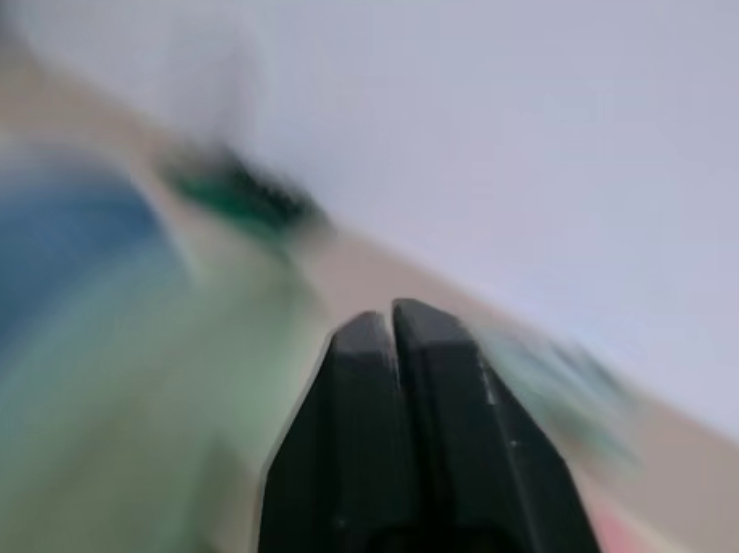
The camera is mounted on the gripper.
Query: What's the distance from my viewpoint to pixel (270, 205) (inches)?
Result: about 27.4 in
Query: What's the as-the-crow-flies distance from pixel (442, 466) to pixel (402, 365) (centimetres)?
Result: about 1.7 cm
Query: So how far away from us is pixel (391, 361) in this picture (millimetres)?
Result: about 76 mm
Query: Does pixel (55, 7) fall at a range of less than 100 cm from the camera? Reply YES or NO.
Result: YES
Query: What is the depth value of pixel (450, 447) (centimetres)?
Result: about 6.3 cm
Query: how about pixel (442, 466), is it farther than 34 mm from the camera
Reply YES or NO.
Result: YES
